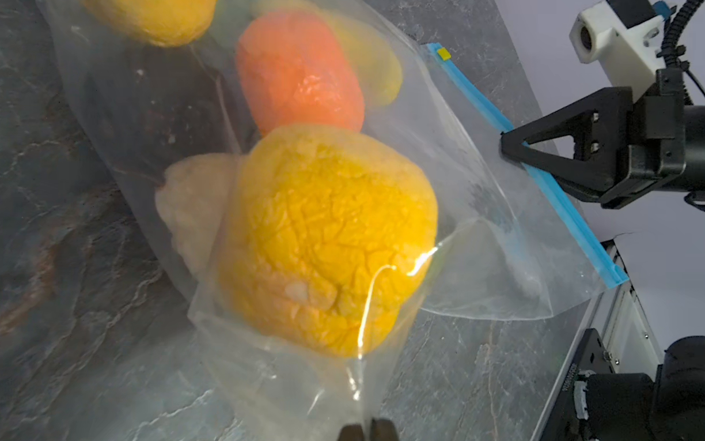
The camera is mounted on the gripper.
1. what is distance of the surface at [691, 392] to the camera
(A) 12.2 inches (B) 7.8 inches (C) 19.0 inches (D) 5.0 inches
A
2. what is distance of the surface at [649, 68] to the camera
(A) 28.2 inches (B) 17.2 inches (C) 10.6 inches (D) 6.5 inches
C
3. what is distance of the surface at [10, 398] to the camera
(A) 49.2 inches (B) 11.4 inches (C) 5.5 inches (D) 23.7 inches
C
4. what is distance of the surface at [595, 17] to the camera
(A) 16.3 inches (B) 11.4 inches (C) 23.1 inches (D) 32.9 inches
B
